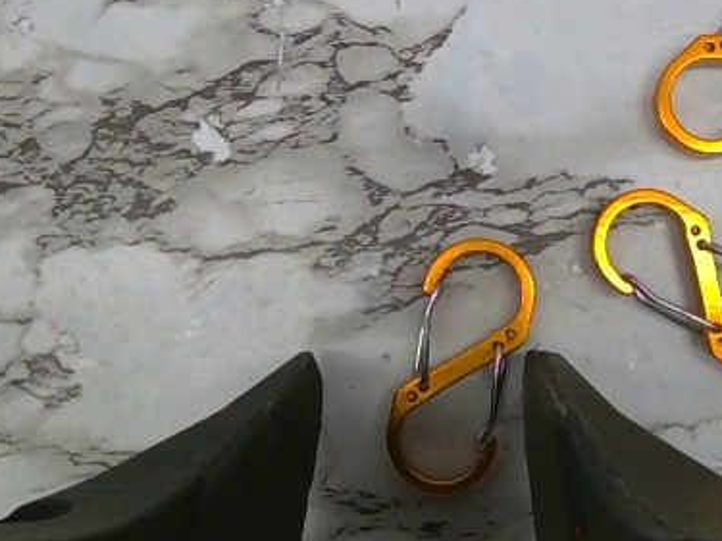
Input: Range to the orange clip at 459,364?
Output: 0.150 m
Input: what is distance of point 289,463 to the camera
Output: 0.120 m
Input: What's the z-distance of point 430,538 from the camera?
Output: 0.151 m
